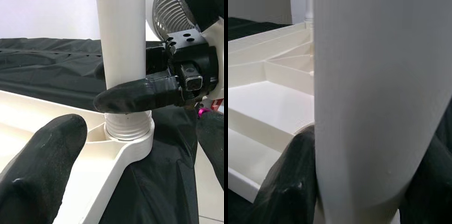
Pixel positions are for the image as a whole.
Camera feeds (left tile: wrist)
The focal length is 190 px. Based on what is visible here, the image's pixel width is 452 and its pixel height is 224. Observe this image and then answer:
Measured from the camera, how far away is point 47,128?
0.077 m

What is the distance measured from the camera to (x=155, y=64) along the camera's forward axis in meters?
0.184

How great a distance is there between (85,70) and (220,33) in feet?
0.940

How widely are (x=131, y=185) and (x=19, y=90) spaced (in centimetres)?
26.8

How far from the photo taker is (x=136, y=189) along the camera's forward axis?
0.595 feet

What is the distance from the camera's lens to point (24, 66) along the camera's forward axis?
1.380 ft

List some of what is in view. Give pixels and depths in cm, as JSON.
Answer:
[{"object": "leg", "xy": [122, 46], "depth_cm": 14.6}]

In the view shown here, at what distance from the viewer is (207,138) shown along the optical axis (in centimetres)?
8.8

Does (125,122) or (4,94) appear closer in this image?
(125,122)

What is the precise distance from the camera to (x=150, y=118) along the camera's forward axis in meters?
0.194

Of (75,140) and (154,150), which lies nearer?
(75,140)

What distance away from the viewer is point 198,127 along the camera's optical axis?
0.098 meters

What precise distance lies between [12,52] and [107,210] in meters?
0.468

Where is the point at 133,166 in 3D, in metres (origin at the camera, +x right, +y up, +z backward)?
(0.023, -0.059, -0.202)

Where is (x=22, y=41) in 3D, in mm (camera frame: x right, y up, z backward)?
(-267, 211, -581)

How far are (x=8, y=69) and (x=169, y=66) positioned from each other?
0.379 m

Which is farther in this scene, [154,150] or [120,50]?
[154,150]

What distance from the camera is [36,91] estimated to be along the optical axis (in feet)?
1.102
